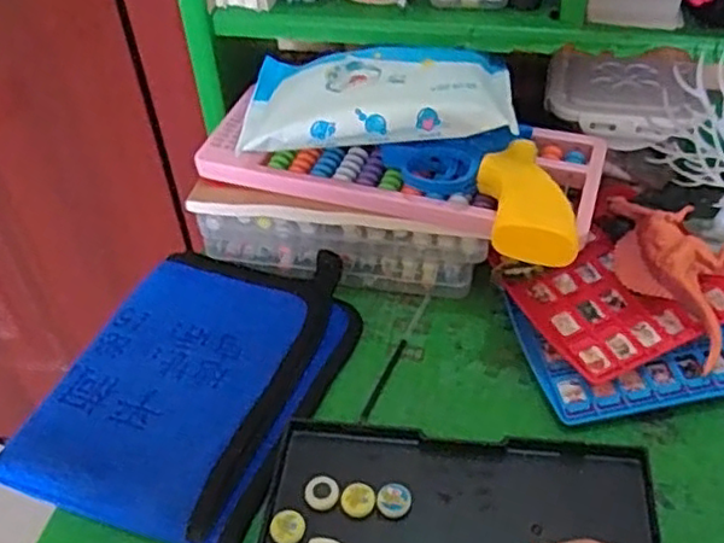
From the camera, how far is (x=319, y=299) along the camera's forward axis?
502 millimetres

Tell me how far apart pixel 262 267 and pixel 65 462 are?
186 mm

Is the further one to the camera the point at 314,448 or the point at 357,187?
the point at 357,187

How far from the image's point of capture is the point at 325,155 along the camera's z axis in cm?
50.1

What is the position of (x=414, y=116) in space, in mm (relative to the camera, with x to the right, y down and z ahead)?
(31, -91, 441)

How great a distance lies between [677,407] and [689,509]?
66 millimetres

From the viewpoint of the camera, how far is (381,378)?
472 millimetres

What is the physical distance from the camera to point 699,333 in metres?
0.454

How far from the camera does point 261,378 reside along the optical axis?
46.1cm

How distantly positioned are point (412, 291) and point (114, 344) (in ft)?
0.654

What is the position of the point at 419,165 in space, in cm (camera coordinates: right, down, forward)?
(3.6, -6.6, 47.0)

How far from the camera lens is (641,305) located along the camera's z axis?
1.573ft

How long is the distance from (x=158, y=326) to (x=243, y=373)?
74 mm

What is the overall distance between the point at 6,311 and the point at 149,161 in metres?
0.409

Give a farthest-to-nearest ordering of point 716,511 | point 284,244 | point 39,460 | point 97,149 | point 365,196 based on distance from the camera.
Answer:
1. point 97,149
2. point 284,244
3. point 365,196
4. point 39,460
5. point 716,511

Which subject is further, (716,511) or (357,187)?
(357,187)

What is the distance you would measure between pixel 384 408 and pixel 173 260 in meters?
0.197

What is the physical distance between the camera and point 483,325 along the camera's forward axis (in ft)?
1.628

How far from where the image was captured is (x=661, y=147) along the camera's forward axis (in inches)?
20.12

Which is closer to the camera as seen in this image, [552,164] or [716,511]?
[716,511]

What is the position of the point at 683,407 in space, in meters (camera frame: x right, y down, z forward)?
(0.190, 0.080, 0.439)

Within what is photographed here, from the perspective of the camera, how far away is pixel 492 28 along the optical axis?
0.486 metres

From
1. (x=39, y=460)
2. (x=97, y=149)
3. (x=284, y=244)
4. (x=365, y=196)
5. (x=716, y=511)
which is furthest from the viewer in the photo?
(x=97, y=149)
